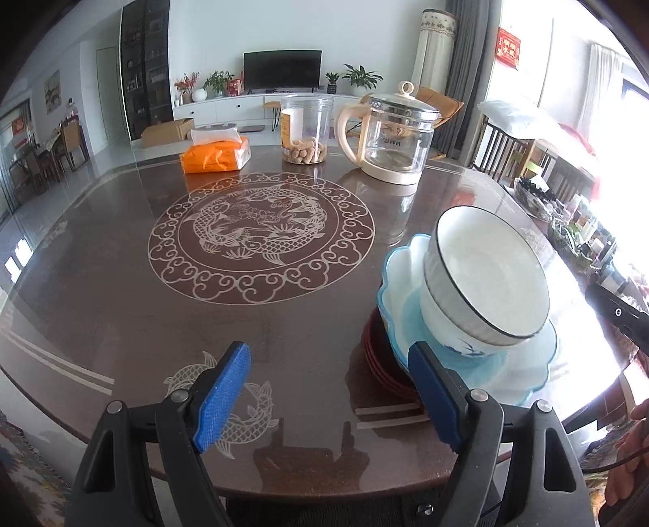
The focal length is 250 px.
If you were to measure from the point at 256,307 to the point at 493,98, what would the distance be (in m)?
2.623

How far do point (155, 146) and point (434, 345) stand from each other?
327.4cm

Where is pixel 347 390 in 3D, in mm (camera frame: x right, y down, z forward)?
(17, 101, 210)

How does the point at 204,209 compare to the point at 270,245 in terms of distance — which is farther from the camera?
the point at 204,209

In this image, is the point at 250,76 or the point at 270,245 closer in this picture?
the point at 270,245

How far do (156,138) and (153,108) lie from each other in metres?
0.595

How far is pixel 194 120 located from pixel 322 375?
10.601ft

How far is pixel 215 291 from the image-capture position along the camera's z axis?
10.68 inches

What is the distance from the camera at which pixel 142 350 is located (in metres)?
0.208

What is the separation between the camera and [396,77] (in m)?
2.072

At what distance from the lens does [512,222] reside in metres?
0.457

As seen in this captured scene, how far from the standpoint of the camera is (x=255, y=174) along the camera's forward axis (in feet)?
1.547

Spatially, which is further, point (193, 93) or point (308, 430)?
point (193, 93)

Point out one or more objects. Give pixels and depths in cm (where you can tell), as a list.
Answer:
- glass kettle (393, 137)
- orange tissue pack (214, 154): 45.4 cm
- brown table (121, 283): 26.1 cm
- blue scalloped bowl (405, 307): 17.4 cm

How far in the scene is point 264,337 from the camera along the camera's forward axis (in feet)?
0.787

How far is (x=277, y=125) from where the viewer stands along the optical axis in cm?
238.1

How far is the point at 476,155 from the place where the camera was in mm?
1924

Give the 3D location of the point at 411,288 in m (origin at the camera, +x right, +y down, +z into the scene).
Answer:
(0.064, 0.008, 0.185)
